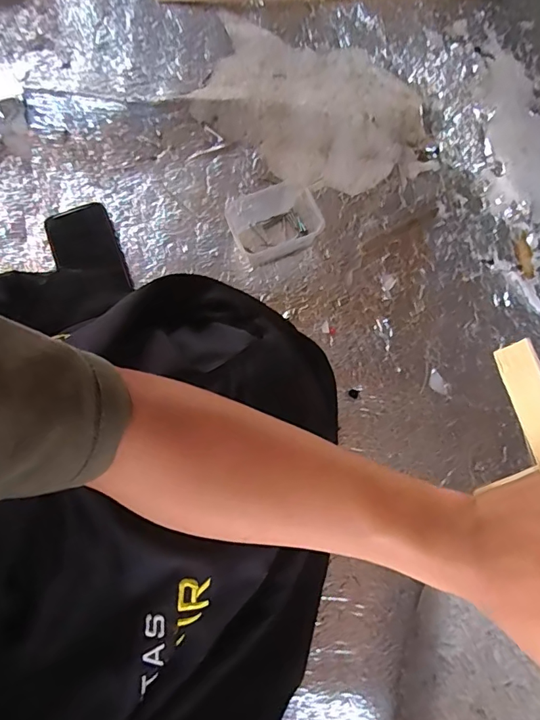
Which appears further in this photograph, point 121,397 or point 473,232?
point 473,232

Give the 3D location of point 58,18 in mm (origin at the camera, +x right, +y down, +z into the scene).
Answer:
(-311, -501, 694)

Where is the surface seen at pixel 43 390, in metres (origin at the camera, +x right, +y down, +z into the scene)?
(-0.110, 0.015, 0.230)

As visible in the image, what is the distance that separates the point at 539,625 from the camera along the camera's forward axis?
239 millimetres

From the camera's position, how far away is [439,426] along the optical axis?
0.54 m

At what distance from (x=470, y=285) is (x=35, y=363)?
0.52m

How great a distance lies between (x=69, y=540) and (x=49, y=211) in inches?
18.18

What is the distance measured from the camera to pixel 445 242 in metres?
0.61

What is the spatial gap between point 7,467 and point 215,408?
118 millimetres

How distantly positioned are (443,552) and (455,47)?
0.68 metres

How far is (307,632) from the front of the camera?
0.43 m

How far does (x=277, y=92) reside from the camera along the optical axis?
2.213ft

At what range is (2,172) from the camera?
2.040ft

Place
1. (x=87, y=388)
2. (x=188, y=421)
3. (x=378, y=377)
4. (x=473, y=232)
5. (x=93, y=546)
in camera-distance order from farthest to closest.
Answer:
1. (x=473, y=232)
2. (x=378, y=377)
3. (x=93, y=546)
4. (x=188, y=421)
5. (x=87, y=388)

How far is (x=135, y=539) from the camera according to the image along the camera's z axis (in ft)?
1.03

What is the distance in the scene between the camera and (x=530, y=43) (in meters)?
0.66

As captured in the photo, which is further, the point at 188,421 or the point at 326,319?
the point at 326,319

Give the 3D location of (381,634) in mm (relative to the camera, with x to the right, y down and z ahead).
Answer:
(112, 277, 476)

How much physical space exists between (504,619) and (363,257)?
43.8 cm

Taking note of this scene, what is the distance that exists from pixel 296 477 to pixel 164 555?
0.11 meters

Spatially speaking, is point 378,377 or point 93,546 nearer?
point 93,546

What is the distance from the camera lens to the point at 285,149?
638mm

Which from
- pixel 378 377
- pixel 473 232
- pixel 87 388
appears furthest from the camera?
pixel 473 232
